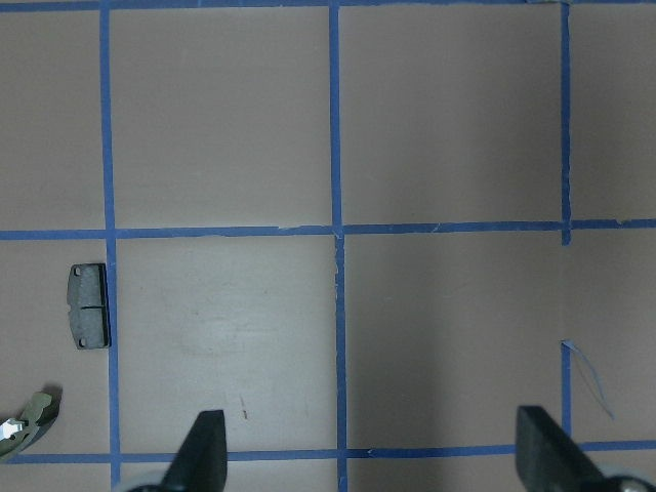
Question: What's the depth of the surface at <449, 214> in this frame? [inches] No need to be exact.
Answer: 20 inches.

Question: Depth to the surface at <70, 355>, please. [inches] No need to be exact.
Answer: 20 inches.

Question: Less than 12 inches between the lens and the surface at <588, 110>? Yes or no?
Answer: No.

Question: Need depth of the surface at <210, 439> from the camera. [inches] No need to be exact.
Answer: 5 inches.

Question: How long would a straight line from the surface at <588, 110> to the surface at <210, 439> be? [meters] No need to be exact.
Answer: 0.52 meters.

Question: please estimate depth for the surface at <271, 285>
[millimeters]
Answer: 504 millimeters.

